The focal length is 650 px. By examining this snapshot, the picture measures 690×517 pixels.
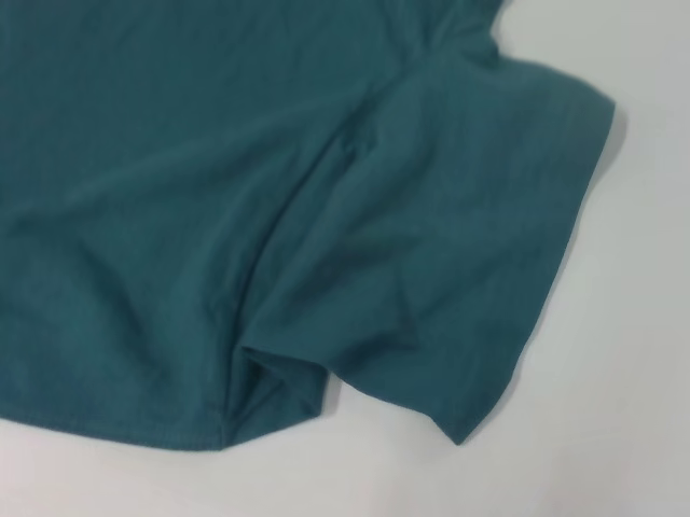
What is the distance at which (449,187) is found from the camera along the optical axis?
0.304 m

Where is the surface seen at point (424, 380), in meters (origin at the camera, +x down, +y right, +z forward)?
(0.051, 0.030, 0.273)

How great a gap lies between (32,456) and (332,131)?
0.630 ft

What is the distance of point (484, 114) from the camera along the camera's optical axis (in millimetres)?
315

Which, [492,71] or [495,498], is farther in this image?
[492,71]

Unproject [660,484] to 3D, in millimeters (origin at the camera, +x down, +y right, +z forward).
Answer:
(88, 122, 260)

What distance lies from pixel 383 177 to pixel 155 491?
0.541 feet

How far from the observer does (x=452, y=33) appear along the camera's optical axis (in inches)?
13.21

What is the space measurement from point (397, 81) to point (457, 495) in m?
0.195

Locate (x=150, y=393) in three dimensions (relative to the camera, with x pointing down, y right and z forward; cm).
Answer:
(5.5, -8.2, 26.8)

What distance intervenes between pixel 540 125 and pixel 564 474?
15.7cm

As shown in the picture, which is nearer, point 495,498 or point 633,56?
point 495,498

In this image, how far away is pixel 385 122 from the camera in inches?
12.43

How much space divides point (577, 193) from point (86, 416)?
0.233 metres

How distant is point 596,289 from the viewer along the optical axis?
28.9 centimetres

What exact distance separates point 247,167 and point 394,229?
0.249ft

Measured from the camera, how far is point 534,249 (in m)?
0.294

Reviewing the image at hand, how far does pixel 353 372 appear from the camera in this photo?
27.1cm

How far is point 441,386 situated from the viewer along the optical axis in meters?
0.273

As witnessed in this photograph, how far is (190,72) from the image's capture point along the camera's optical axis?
331mm
